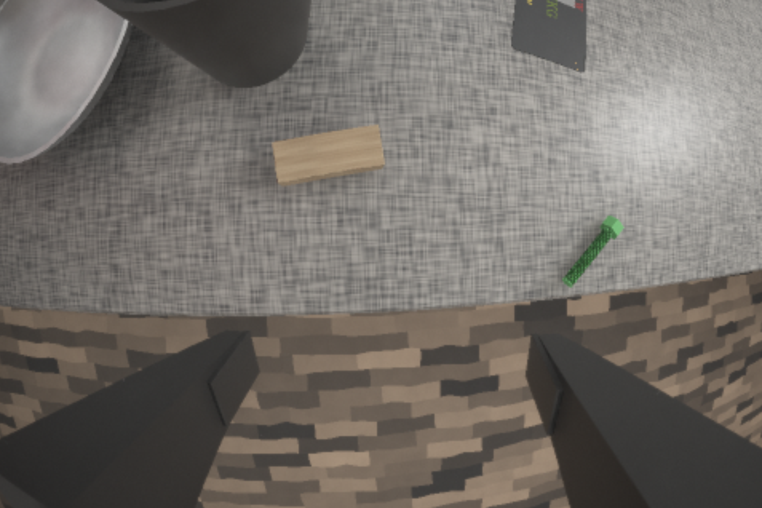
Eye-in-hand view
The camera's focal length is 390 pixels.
<question>What forward distance along the tool axis separates the fingertips from the bolt near (595, 246)? Report lengths in centimeters. Use a full sentence.</question>
<answer>The forward distance from the fingertips along the gripper's axis to the bolt near (595, 246) is 12.2 centimeters.</answer>
<question>Robot, how far forward along the tool axis is the card from your fingertips? Report lengths in centimeters. Use a full sentence.</question>
<answer>In the pointing direction, the distance still to close between the jaws and the card is 16.7 centimeters.</answer>
<question>How distant is the spot at pixel (288, 152) from the gripper fingertips? Report lengths in centimeters. Use a full sentence.</question>
<answer>The spot at pixel (288, 152) is located 11.9 centimeters from the end effector's fingertips.</answer>
<question>What's the left-right separation from the fingertips to the card? Report lengths in centimeters. Use a full sentence.</question>
<answer>Seen from the wrist camera, the card is offset from the fingertips by 9.2 centimeters to the right.</answer>
<question>Teleop check — nudging the hand 12 centimeters forward, would it still be short of the block? (yes/no)</question>
<answer>no</answer>
<question>Which horizontal and vertical shift centers the end effector on the bowl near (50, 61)? Report lengths in centimeters. Use a full sentence.</question>
<answer>The alignment correction needed for the bowl in the end effector's frame is 23.2 centimeters to the left and 12.4 centimeters up.</answer>
<question>The gripper should point straight at the block. How far must it move in each in-plane direction? Report lengths in centimeters. Use a full sentence.</question>
<answer>You point straight at the block after moving 3.6 centimeters to the left and 4.3 centimeters up.</answer>
